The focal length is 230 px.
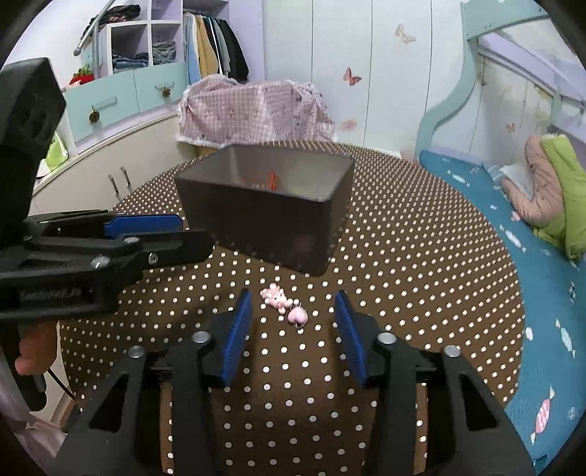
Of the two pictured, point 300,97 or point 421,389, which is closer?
point 421,389

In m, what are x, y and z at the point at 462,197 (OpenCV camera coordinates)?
(0.261, -0.062, 0.272)

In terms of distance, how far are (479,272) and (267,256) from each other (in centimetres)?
20.4

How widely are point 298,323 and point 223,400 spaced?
0.069 meters

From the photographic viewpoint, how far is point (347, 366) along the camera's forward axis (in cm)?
11.8

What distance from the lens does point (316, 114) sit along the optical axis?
1.165 meters

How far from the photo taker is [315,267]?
16.9cm

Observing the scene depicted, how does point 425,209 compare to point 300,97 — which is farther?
point 300,97

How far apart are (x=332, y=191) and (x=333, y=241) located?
51mm

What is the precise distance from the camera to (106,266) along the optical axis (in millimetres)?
60

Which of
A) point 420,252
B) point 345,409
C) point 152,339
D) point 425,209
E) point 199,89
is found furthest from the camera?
point 199,89

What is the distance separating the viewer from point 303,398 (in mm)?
104

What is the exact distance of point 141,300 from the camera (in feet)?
0.512

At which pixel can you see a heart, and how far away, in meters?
[297, 315], 0.139 meters

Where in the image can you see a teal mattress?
(531,293)

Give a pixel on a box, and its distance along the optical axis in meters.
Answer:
[262, 219], 0.162 meters

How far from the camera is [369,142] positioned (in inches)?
56.09

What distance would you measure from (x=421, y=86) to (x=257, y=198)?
5.082 ft

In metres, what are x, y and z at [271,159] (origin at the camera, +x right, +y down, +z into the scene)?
(-0.022, -0.085, 0.232)

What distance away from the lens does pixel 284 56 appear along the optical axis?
3.913 feet
